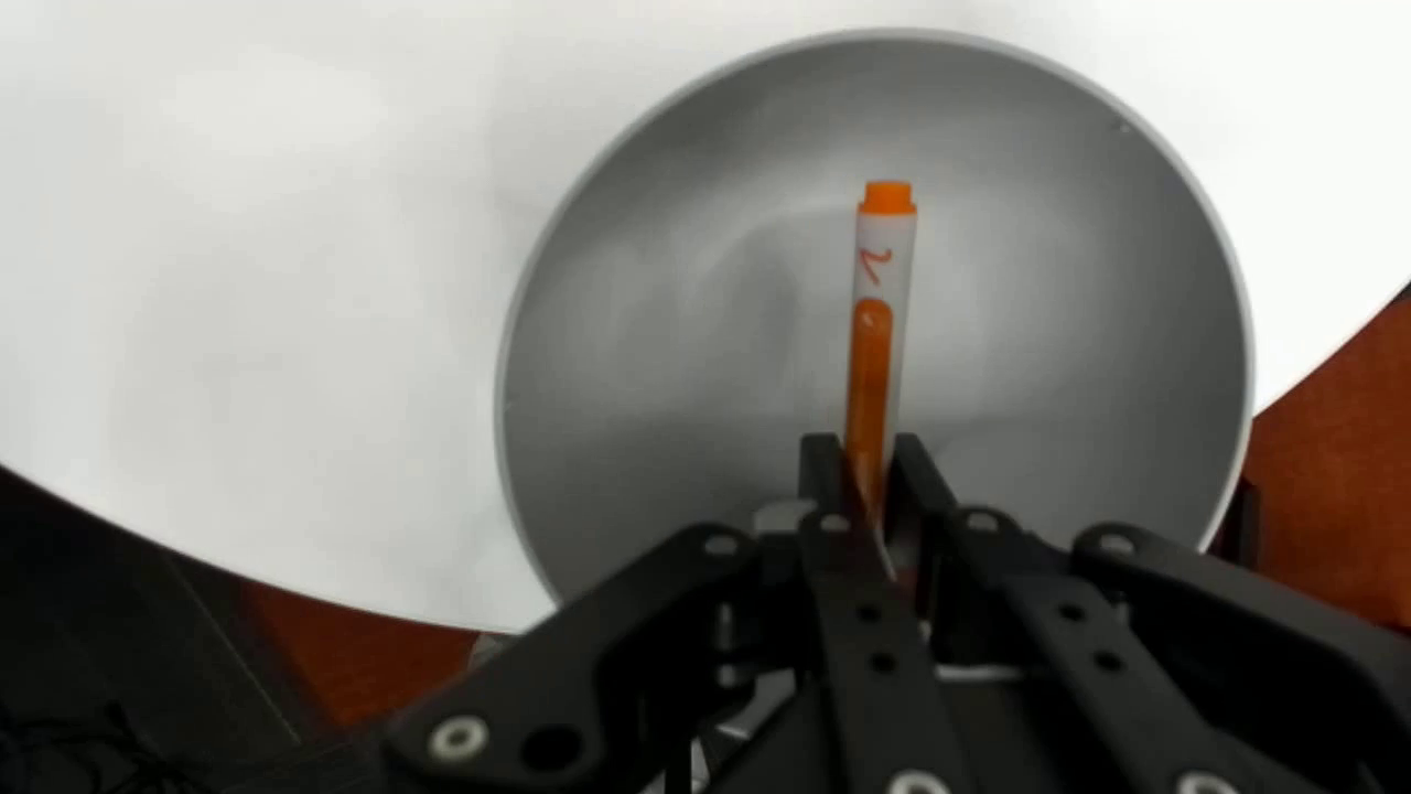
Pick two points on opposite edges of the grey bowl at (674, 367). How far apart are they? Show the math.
Real span ≈ 15.7 cm
Edges: (509, 332), (1235, 274)
Span in the image = √((1235 − 509)² + (332 − 274)²) = 728 px
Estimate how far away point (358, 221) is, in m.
0.221
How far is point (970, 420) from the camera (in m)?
0.230
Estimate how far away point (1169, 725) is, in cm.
7.7
